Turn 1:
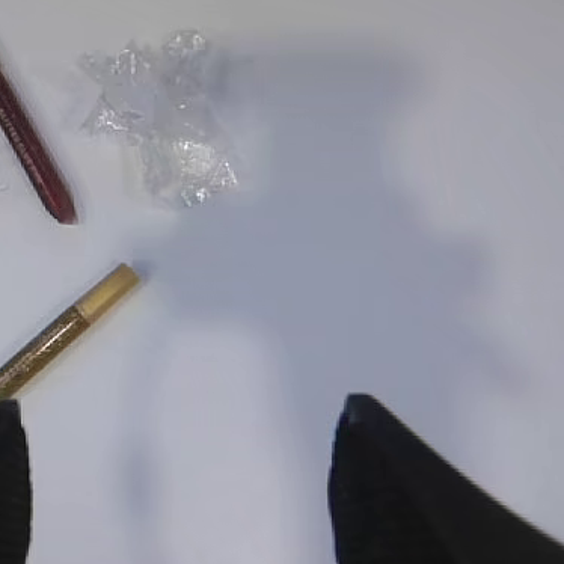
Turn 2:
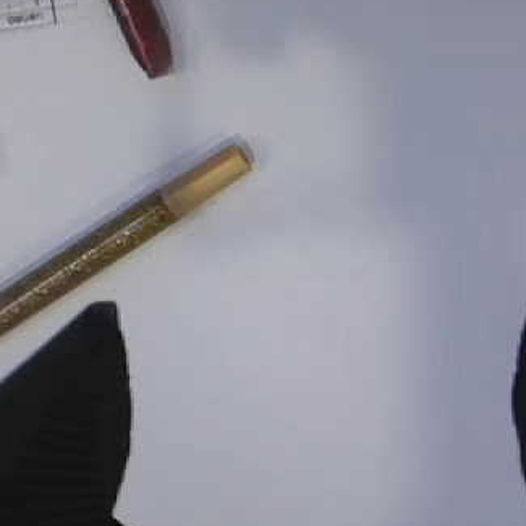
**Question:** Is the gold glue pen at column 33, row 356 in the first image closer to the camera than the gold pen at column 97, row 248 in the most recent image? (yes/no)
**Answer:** No

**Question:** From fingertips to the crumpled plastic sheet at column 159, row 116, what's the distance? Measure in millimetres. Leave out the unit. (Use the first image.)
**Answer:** 277

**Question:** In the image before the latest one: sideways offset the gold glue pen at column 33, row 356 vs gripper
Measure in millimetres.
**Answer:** left 66

